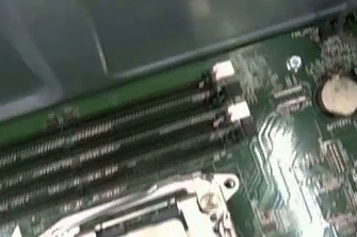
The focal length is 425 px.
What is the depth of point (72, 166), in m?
0.200
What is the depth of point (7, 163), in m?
0.199
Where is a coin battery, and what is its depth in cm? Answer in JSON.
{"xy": [340, 95], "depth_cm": 20.5}
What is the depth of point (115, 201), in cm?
19.9
